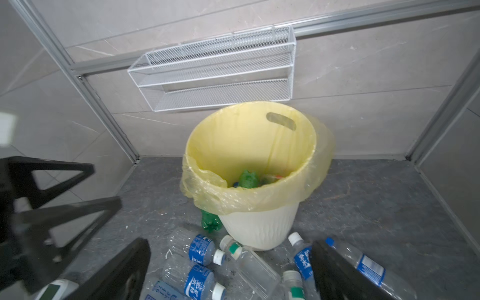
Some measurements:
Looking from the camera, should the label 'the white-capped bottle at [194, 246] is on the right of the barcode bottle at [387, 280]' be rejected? yes
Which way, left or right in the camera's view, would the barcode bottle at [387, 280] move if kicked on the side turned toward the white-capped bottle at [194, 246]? right
